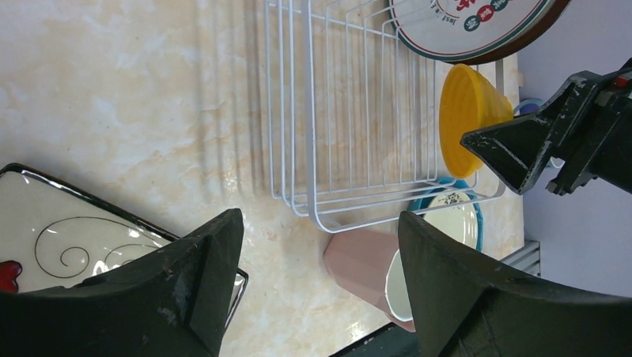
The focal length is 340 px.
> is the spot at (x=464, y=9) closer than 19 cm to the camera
Nope
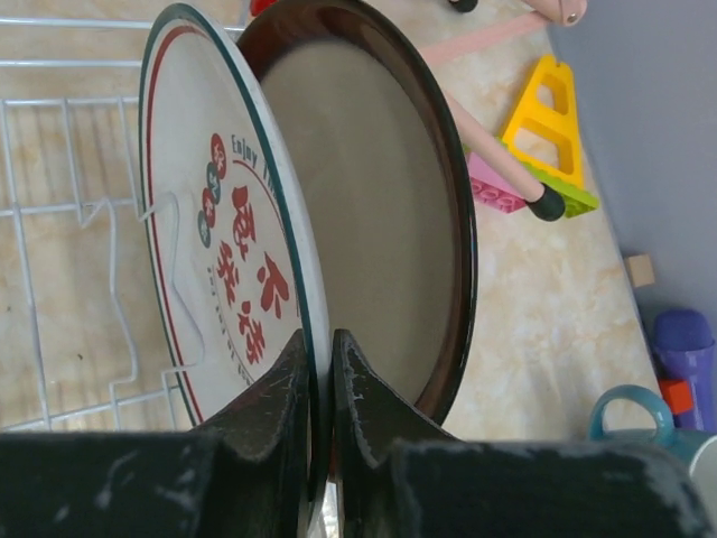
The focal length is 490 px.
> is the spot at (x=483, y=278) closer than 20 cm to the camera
Nope
